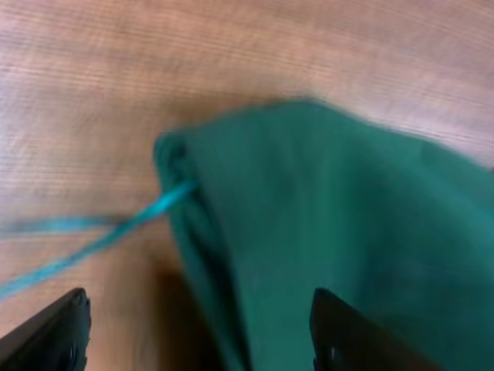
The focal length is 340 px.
fingertip-to-green cloth located at (339, 206) lateral offset = Right by 6.9cm
the green cloth located at (339, 206) distance from viewpoint = 16.8cm
